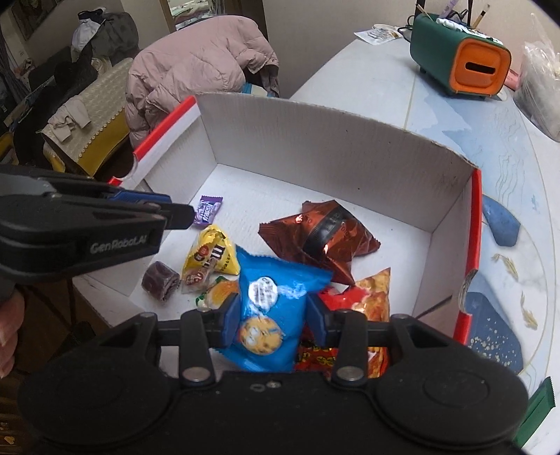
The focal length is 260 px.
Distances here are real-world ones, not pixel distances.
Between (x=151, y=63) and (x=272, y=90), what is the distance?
48.1cm

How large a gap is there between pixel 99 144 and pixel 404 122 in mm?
1585

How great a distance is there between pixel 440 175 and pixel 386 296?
0.111m

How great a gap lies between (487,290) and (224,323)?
0.268m

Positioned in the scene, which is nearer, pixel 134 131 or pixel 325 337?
pixel 325 337

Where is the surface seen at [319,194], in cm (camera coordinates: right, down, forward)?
(4.8, -4.8, 27.9)

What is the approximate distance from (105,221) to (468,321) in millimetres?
184

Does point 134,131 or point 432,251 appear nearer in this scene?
point 432,251

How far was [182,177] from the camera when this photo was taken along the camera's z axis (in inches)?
10.45

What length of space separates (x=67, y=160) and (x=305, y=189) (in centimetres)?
152.3

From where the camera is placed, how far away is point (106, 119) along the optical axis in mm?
1194

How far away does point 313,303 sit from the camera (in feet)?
0.397

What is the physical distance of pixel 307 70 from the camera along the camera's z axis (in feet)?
3.222

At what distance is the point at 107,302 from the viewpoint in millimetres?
161

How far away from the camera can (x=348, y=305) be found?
0.158 metres

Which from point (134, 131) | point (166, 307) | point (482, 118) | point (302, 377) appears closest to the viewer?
point (302, 377)

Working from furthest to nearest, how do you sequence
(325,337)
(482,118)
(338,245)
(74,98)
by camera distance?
(74,98)
(482,118)
(338,245)
(325,337)

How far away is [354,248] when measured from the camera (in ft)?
0.664

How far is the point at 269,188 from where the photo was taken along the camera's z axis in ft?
0.953

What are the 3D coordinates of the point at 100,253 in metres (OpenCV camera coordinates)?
(-0.074, 0.007, 0.094)

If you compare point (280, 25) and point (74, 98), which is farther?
point (74, 98)

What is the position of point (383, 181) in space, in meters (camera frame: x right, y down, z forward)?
(0.101, -0.052, 0.223)

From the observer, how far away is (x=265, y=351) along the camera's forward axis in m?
0.124
